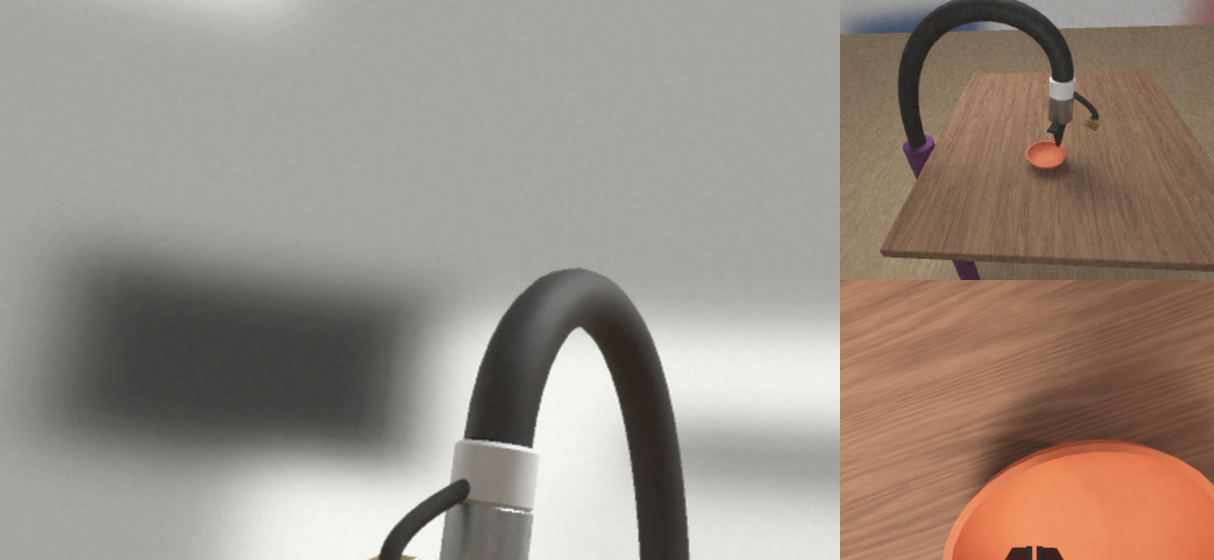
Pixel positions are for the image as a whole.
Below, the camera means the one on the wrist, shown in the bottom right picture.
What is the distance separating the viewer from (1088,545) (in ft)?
0.53

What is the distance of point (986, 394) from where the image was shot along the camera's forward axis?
13.4 cm

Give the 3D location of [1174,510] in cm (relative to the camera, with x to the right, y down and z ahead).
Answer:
(6.0, 3.7, 14.6)

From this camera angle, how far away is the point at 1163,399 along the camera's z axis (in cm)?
13.8

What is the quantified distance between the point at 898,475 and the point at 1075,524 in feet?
0.25

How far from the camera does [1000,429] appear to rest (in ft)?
0.46

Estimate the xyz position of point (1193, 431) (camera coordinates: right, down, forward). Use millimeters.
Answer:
(68, 5, 145)

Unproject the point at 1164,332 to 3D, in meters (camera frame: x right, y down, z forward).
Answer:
(0.050, -0.032, 0.128)

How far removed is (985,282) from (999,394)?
0.04 metres

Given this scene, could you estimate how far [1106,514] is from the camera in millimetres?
154

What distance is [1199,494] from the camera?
0.423ft

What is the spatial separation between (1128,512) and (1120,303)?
0.288 feet

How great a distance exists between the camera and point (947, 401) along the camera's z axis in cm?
13.4

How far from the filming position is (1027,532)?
0.16 metres

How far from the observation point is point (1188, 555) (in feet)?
0.49
